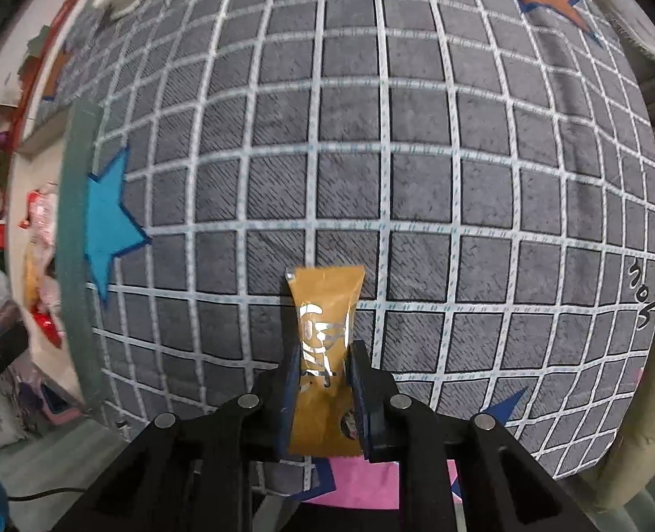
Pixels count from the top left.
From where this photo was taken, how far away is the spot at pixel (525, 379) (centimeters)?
Approximately 13.2 cm.
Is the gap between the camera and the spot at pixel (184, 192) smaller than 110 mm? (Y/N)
N.
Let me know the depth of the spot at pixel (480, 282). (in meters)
Approximately 0.130 m.
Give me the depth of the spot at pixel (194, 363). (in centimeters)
Approximately 15.3 cm.
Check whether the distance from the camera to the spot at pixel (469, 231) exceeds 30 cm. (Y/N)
N.
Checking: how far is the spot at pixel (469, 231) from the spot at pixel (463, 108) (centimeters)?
Approximately 6.8 cm.
